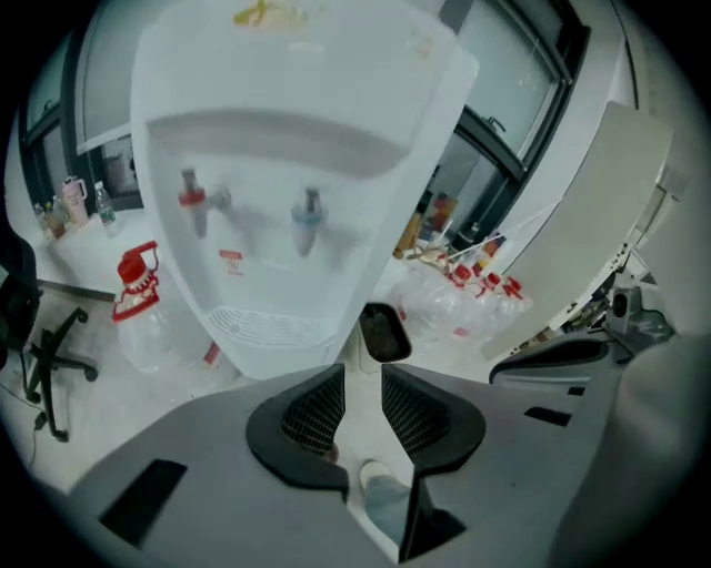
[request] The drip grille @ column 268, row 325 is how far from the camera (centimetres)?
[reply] Approx. 26.3 centimetres.
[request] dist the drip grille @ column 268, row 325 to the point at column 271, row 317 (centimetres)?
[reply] Approx. 1.5 centimetres.
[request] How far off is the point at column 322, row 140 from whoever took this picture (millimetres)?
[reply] Approx. 109 millimetres.
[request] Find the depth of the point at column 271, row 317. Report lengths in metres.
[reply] Approx. 0.271 metres.
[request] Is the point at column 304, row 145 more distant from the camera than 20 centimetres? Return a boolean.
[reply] False
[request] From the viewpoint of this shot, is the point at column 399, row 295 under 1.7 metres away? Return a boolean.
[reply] True
